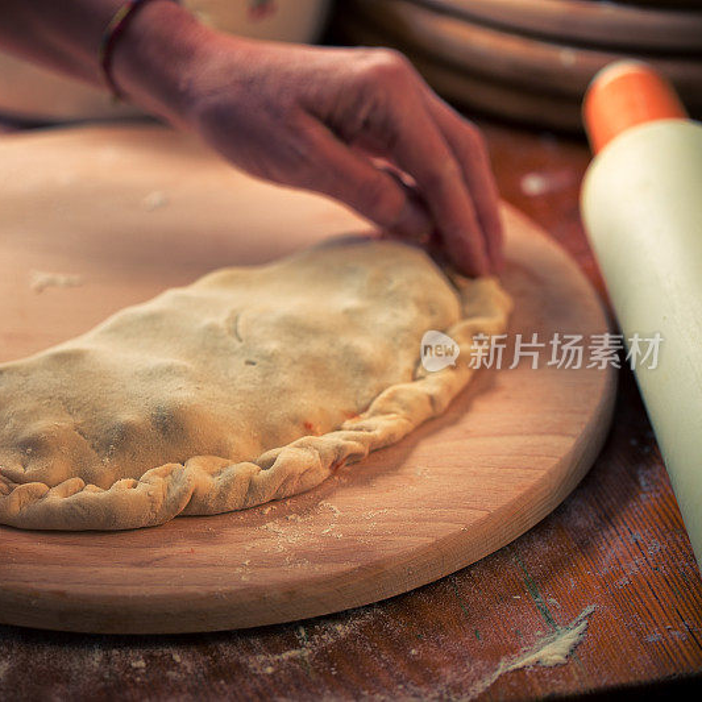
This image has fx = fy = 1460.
| estimated width of the orange rolling pin handle | 4.0 cm |
| the orange rolling pin handle distance from lens | 63.1 cm |
